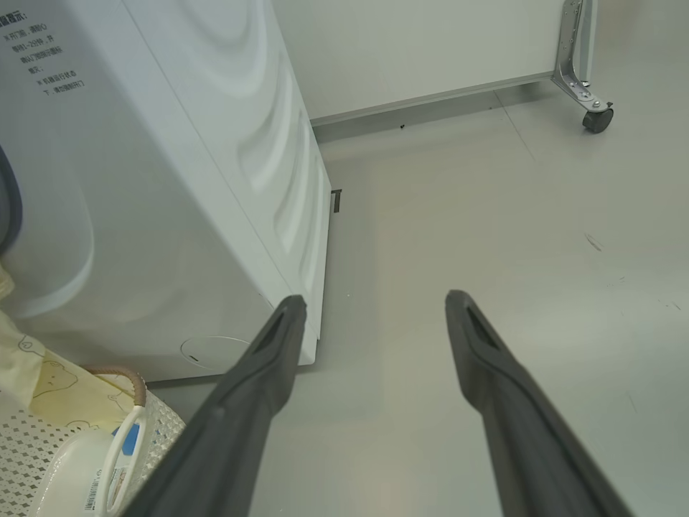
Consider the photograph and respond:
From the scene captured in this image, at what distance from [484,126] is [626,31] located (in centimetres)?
70.3

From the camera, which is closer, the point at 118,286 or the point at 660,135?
the point at 118,286

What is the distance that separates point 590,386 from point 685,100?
0.80m

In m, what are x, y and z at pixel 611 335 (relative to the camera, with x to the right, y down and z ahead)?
(0.368, 0.107, 0.454)

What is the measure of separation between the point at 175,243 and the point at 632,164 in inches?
32.23

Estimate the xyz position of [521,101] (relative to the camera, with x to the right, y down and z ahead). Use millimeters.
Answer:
(463, -412, 883)

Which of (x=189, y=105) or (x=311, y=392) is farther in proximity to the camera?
(x=311, y=392)

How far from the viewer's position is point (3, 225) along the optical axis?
34.5 centimetres

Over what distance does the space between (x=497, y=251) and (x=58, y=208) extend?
0.58m

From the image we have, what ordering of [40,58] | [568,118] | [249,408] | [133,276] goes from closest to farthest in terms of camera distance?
[249,408], [40,58], [133,276], [568,118]

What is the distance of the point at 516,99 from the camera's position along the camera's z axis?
0.90 m

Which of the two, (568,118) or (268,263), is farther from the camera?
(568,118)

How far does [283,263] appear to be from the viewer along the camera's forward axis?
1.468 ft

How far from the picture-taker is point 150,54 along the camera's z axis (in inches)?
10.11

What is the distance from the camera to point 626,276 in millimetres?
505

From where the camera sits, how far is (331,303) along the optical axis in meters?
0.60

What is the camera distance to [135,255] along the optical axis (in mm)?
343

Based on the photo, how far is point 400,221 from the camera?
0.70 meters

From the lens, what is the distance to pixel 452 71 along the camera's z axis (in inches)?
32.11

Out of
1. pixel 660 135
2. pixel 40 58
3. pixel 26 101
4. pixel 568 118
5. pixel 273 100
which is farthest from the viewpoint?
pixel 568 118

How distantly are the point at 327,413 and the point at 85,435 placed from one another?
1.224ft

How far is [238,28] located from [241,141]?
142 millimetres

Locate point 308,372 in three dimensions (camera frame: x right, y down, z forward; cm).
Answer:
(-5.2, 16.9, 53.0)
